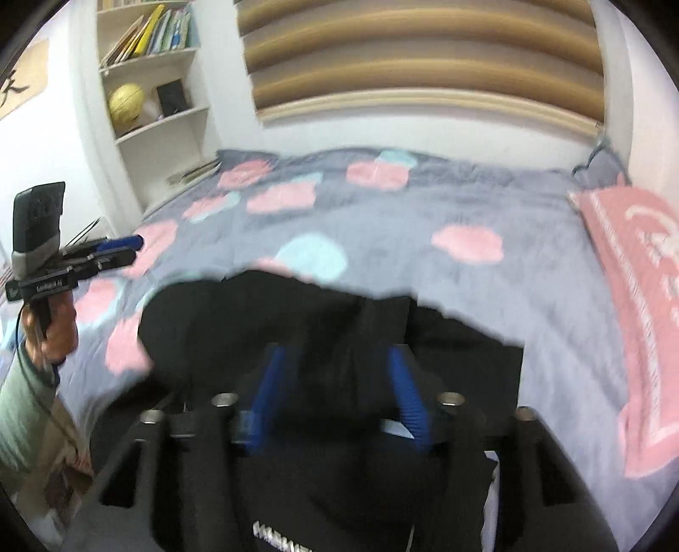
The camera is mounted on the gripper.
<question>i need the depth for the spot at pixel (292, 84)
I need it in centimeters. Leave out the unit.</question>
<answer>79.1</answer>
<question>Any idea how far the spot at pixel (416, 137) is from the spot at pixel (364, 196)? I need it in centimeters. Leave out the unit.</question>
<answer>35.9</answer>
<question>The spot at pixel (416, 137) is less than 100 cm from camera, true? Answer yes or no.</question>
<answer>Yes</answer>
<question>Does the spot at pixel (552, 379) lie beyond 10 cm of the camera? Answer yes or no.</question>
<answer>Yes</answer>
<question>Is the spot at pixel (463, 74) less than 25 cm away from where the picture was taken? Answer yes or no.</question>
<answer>No</answer>
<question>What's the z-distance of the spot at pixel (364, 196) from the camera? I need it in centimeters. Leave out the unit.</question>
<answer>69.6</answer>
